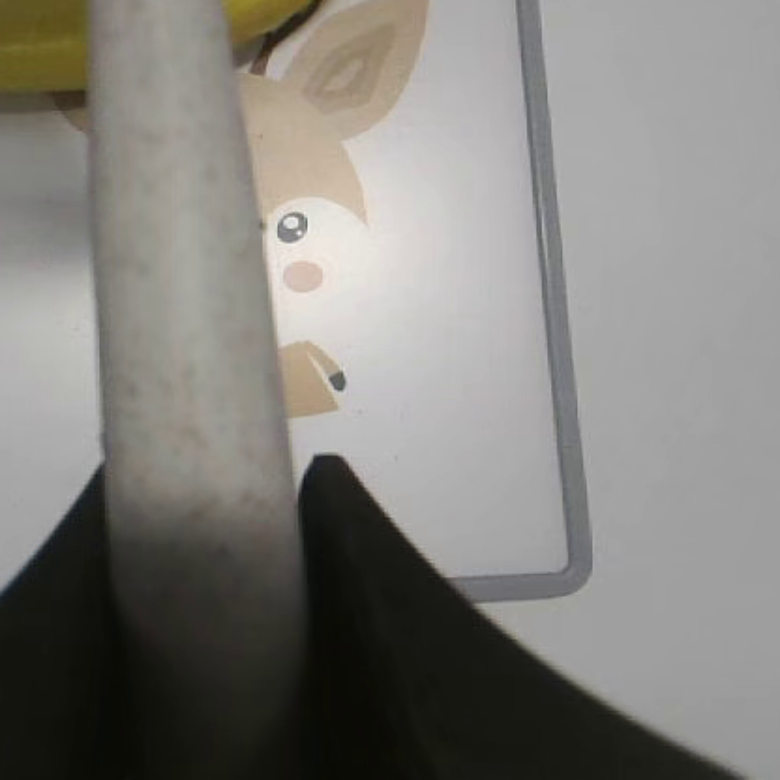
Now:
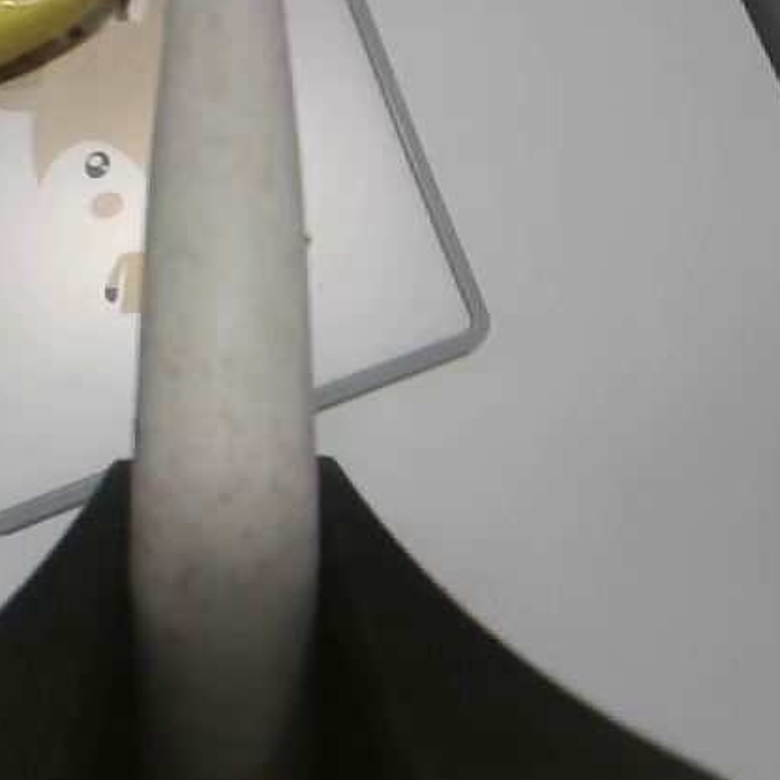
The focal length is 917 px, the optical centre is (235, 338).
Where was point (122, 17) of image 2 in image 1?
[257, 71]
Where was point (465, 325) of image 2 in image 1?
[561, 566]
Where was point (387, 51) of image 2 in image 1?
[563, 197]
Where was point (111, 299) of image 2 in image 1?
hidden
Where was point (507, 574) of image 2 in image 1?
out of view
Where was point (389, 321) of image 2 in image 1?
[468, 526]
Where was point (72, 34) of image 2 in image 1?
hidden
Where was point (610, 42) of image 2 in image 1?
out of view
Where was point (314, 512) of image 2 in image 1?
on the gripper
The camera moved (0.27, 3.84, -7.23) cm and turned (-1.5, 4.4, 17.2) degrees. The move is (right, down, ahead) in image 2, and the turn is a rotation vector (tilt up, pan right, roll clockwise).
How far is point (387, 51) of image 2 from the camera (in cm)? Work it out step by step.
In image 1: (563, 197)
Lens distortion: small
With the camera's turn undone = (563, 197) rotated by (1.5, -4.4, -17.2) degrees = (430, 97)
Disparity in y = 97 - 51 = 46 px
Pixels from centre = 97 - 338 = -241 px
Depth = (focal length × move down - pixels from centre × move ahead) / disparity = (917 × 3.84 - (-241) × (-7.23)) / 46 = (3521.28 - 1742.43) / 46 = 1778.85 / 46 = 38.7 cm
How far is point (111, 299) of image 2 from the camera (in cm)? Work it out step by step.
In image 1: hidden, so can't triangulate
Depth by eye ≈ 37.2 cm
